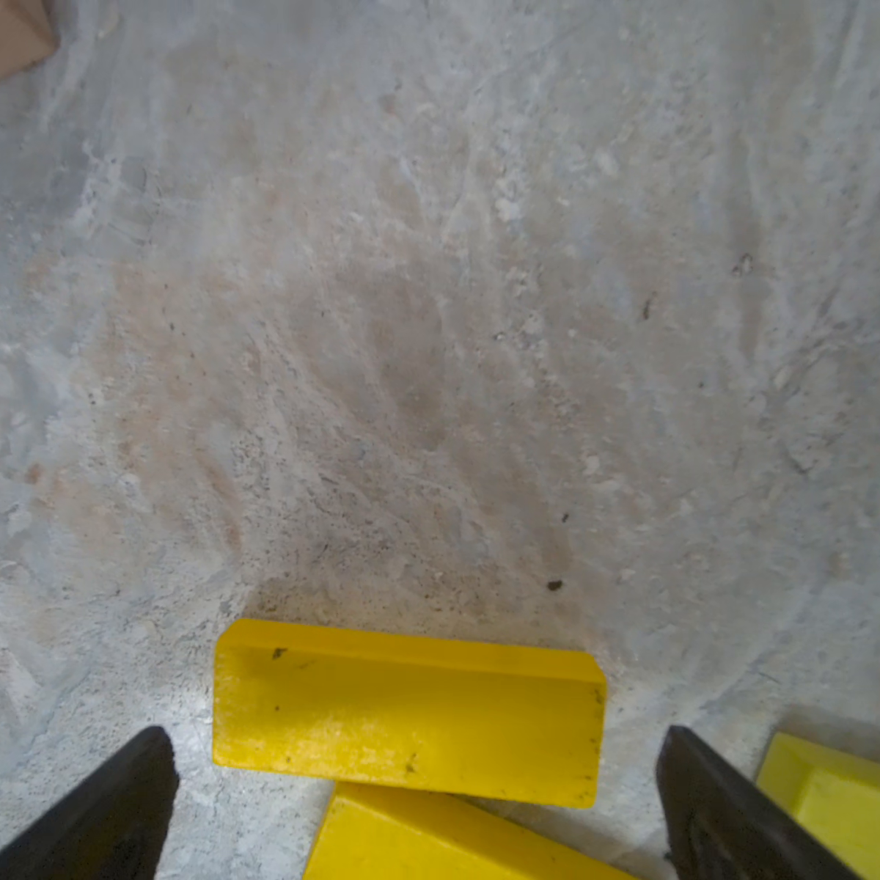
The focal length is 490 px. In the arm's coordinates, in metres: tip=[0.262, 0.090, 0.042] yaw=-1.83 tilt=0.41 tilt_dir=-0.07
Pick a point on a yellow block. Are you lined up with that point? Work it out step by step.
Yellow block: at (481, 719)
Where the gripper would land: (418, 693)
Gap right in the picture ≈ 0.015 m
Gap up in the picture ≈ -0.005 m
Picture right, in the arm's axes = (cos(yaw), sin(yaw)) = (cos(-1.83), sin(-1.83)) = (-0.256, -0.967)
Picture up, in the arm's axes = (-sin(yaw), cos(yaw)) = (0.967, -0.256)
Move = gap right · picture right + gap up · picture up = 0.015 · (-0.256, -0.967) + (-0.005) · (0.967, -0.256) = (-0.009, -0.013) m
Goal = tip + move = (0.262, 0.090) + (-0.009, -0.013) = (0.253, 0.077) m
Length of the move = √((-0.009)² + (-0.013)²) = 0.016 m
Lined up (within 0.02 m)? 0.016 < 0.02, so yes
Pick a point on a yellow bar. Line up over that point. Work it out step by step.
Yellow bar: at (393, 832)
Where the gripper would land: (418, 693)
Gap right in the picture ≈ -0.006 m
Gap up in the picture ≈ -0.033 m
Picture right, in the arm's axes = (cos(yaw), sin(yaw)) = (cos(-1.83), sin(-1.83)) = (-0.256, -0.967)
Picture up, in the arm's axes = (-sin(yaw), cos(yaw)) = (0.967, -0.256)
Move = gap right · picture right + gap up · picture up = -0.006 · (-0.256, -0.967) + (-0.033) · (0.967, -0.256) = (-0.030, 0.014) m
Goal = tip + move = (0.262, 0.090) + (-0.030, 0.014) = (0.232, 0.104) m
Length of the move = √((-0.030)² + 0.014²) = 0.033 m
Lined up already (within 0.02 m)? 0.033 ≥ 0.02, so no
